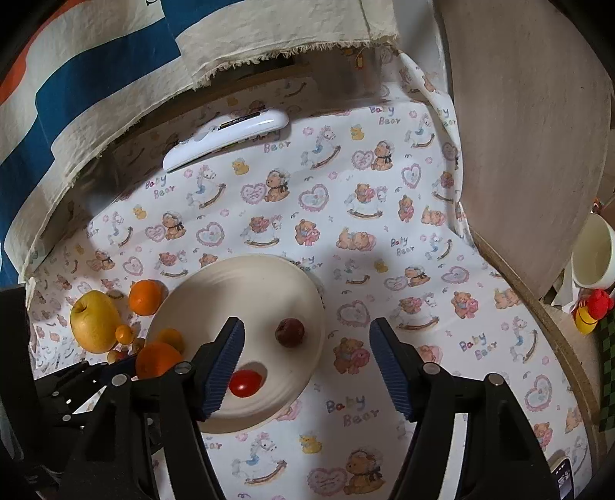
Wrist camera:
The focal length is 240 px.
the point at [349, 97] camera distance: 8.6 inches.
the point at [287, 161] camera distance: 9.2 inches.
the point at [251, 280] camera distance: 10.1 inches.
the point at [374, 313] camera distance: 8.8 inches.
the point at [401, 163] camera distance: 10.4 inches.
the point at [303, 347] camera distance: 7.5 inches.
